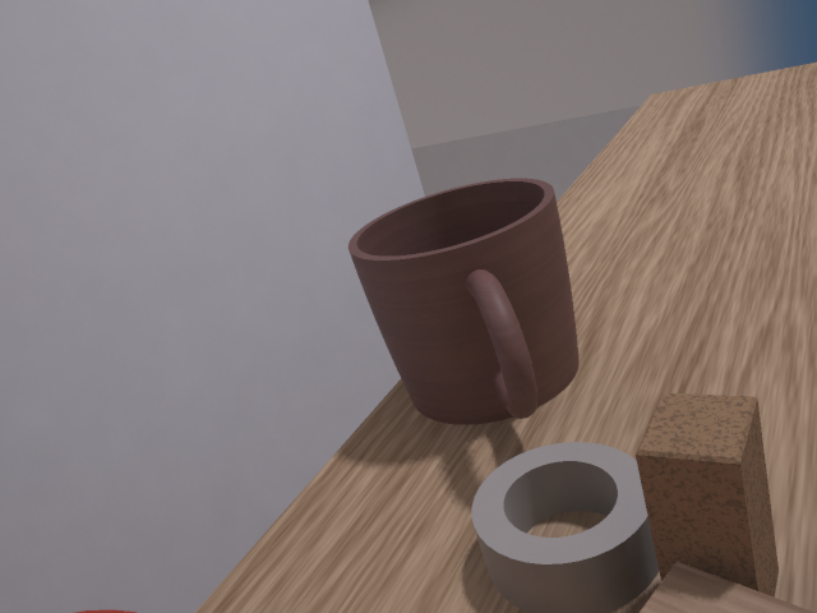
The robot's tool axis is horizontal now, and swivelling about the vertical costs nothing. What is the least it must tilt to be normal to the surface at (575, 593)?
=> Around 0°.
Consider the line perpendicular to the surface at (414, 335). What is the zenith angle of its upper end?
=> Around 86°.
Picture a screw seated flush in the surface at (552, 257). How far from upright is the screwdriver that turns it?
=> Around 88°.
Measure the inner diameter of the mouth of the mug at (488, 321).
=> Around 7.7 centimeters.
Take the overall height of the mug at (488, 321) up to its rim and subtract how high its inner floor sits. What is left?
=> Around 6.8 centimeters.
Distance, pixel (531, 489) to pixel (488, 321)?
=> Around 5.3 centimeters.
